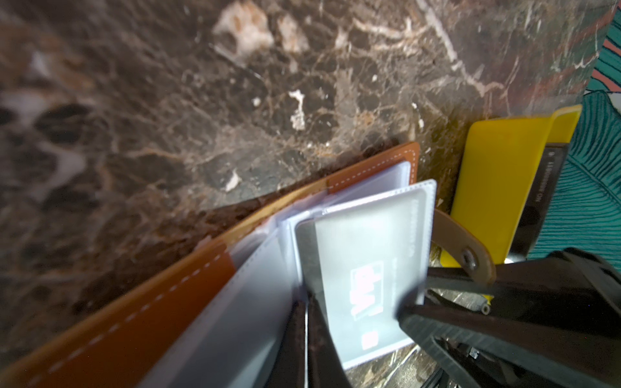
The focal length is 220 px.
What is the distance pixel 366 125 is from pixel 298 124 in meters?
0.036

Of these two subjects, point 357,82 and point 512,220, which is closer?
point 357,82

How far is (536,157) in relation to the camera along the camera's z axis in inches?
4.75

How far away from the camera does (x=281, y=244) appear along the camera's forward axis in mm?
77

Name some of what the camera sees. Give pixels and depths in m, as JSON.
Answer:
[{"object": "yellow tray", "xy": [497, 188], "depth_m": 0.139}]

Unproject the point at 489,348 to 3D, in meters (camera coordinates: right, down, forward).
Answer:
(0.078, 0.063, 0.092)

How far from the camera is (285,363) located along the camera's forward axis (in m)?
0.062

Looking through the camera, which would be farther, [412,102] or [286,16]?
[412,102]

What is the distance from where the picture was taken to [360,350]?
0.365 ft

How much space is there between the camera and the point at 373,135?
100 mm

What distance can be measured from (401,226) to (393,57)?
0.068 m

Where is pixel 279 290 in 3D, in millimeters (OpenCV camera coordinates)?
(-9, 35, 79)

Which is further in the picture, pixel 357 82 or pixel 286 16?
pixel 357 82

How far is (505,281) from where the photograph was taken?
4.22 inches

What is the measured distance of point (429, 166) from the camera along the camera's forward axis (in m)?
0.137

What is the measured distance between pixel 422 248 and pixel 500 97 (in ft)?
0.515

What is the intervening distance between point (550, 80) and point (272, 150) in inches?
13.69

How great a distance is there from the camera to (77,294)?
54mm
